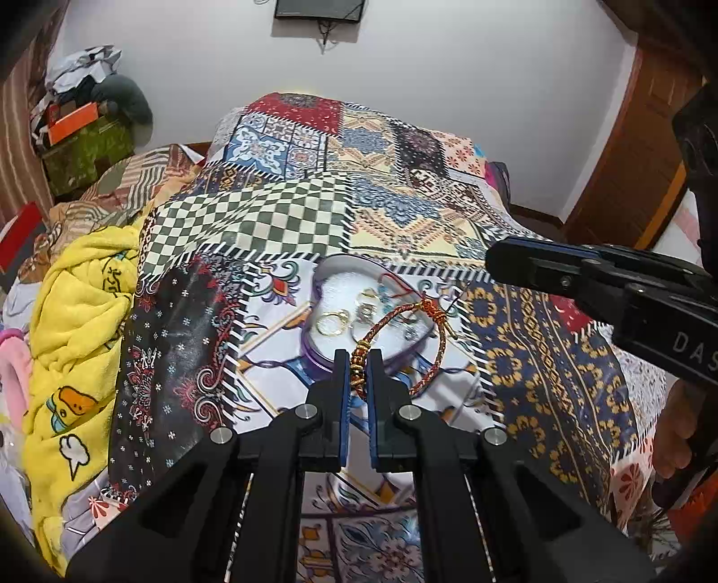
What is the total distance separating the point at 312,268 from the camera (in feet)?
0.794

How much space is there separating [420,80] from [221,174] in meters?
1.245

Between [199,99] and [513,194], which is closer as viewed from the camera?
[199,99]

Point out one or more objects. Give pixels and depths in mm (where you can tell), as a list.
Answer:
- patchwork quilt (340,202): 287 mm
- bracelet (406,340)
- yellow cartoon-print blanket (85,314)
- back wall (426,76): 1081 mm
- tin (325,358): 169 mm
- wooden door (646,148)

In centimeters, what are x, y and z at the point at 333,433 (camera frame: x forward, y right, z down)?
(7.3, -0.8, 4.3)

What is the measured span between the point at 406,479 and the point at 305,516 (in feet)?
0.211

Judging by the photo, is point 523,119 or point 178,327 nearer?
point 178,327

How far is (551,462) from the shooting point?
0.150 meters

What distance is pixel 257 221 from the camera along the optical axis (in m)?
0.245

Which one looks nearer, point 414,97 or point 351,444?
point 351,444

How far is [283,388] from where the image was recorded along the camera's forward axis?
171 millimetres

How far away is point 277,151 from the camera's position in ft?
1.652

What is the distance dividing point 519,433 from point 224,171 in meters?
0.545

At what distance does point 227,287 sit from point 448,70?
1.525 meters

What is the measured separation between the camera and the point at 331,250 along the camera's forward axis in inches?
10.32

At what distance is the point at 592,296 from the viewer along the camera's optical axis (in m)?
0.066

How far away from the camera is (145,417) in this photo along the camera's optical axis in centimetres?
15.6

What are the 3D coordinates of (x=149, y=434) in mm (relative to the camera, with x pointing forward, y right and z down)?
(139, -158, 109)
